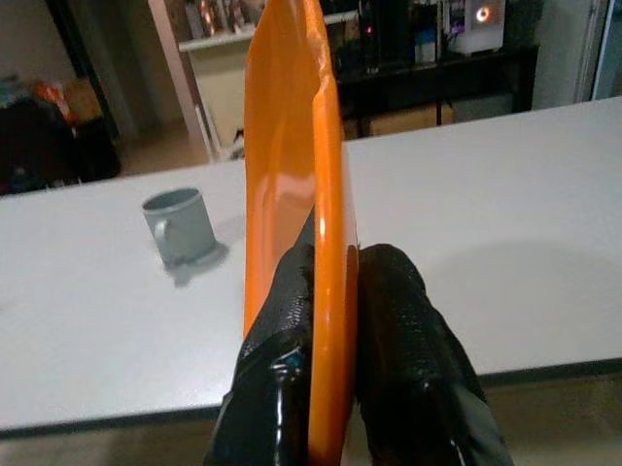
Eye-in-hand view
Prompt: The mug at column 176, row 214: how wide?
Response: Approx. 7.7cm

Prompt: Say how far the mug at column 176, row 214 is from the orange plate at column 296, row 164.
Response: Approx. 34.2cm

